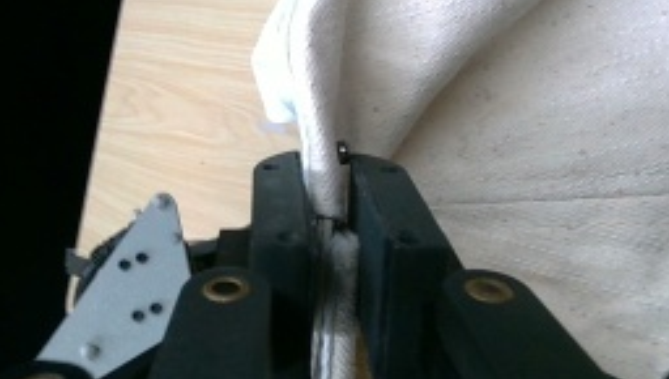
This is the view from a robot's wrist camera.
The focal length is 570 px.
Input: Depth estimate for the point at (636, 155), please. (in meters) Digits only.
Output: 0.138
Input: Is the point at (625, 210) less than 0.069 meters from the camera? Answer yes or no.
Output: No
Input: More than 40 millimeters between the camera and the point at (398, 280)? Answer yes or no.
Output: Yes
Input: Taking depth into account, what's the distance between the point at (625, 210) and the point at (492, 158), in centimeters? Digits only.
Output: 3.2
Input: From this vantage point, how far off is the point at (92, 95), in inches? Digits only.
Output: 30.5
